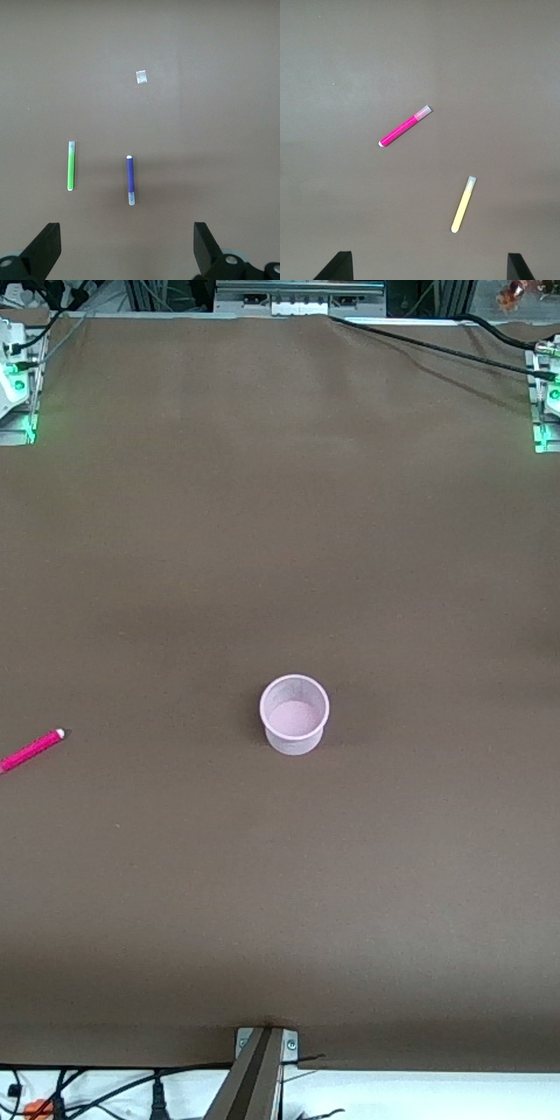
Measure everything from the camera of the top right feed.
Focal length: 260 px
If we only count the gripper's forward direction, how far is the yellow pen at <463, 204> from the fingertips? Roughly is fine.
41 centimeters
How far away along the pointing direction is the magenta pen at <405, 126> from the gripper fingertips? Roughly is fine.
41 centimeters
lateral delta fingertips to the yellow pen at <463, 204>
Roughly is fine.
4 centimeters to the right
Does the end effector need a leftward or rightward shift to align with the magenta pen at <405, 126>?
left
